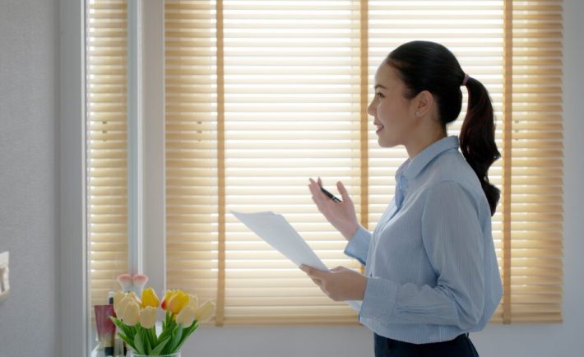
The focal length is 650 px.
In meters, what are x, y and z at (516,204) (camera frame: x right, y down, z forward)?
(1.05, 0.12, 3.02)

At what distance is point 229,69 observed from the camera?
9.63ft

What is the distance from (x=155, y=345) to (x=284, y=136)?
1.38m

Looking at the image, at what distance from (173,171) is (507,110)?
156cm

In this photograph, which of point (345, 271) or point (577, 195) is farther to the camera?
point (577, 195)

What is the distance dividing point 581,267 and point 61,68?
101 inches

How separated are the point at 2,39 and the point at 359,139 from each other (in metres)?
1.96

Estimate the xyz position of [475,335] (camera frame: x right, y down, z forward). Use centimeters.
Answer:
(86, 74, 305)

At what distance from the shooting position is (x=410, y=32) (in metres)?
2.98

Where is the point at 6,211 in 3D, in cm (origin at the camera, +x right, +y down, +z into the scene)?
(-54, 6, 121)

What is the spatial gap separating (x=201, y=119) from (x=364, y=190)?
2.65 feet

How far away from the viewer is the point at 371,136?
296cm

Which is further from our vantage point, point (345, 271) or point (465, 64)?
point (465, 64)

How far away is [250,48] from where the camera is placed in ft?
9.68

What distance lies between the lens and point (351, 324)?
2971mm

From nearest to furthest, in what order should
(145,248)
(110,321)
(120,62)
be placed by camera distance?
(110,321)
(120,62)
(145,248)

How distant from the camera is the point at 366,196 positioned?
116 inches

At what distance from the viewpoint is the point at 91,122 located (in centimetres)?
183

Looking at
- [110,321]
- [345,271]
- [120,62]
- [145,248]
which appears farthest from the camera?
[145,248]

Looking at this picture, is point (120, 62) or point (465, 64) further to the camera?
point (465, 64)

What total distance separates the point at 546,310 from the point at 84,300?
2234mm

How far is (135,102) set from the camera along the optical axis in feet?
8.73

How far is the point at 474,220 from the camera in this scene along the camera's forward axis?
4.91 ft
